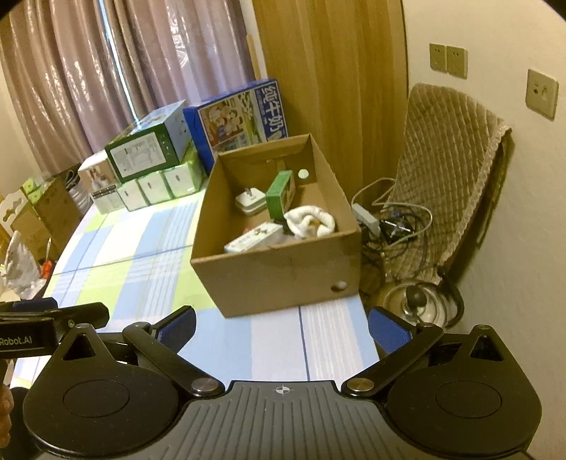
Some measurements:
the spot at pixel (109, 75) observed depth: 44.7 in.
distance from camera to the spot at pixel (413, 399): 1.9 in.
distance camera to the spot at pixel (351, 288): 14.7 in.
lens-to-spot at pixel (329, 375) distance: 12.1 in.
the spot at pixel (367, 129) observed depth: 34.6 in.
